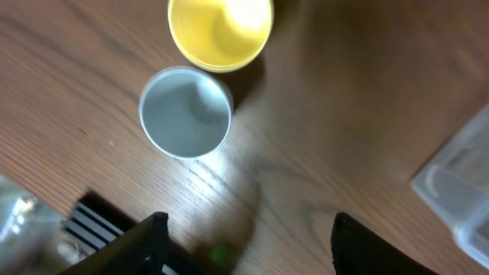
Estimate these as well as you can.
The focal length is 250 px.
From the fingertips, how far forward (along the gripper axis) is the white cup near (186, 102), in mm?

roughly 204mm

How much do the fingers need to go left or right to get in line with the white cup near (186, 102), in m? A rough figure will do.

0.07m left

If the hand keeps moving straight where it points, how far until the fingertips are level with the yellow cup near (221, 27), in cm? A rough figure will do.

roughly 22cm

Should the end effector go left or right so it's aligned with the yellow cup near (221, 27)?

left

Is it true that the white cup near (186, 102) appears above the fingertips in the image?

yes

